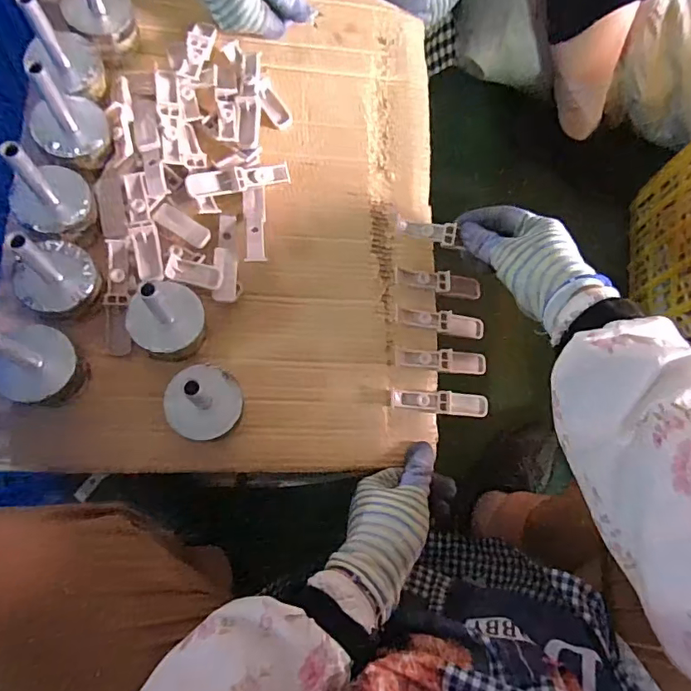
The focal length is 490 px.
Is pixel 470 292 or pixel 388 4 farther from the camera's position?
pixel 388 4

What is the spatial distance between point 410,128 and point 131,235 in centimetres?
30.6

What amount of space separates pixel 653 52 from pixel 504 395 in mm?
562

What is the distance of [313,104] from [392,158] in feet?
0.327

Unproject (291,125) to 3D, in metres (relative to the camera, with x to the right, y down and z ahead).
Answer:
(-0.055, -0.224, 0.512)

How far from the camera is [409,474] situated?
0.431 m

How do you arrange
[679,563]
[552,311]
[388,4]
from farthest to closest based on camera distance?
[388,4] > [552,311] > [679,563]

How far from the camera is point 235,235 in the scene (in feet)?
1.529

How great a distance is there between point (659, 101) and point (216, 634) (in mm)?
939

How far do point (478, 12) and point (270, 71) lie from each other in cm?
45.0

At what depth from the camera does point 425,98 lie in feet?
1.785

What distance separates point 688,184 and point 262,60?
62.5 centimetres

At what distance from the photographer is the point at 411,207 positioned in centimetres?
50.8

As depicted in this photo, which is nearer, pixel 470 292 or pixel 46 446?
pixel 46 446

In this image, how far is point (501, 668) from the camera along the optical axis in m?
0.334

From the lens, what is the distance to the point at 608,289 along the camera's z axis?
14.87 inches

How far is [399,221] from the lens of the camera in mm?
471

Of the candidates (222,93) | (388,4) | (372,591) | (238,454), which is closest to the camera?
(372,591)

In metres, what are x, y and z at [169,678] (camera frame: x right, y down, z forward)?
(-0.101, 0.192, 0.277)

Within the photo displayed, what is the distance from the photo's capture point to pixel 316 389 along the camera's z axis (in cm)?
46.0

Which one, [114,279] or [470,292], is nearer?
[114,279]

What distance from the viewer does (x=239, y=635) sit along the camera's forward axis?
0.963 ft

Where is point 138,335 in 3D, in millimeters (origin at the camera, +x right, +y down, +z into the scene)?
(-170, -7, 407)
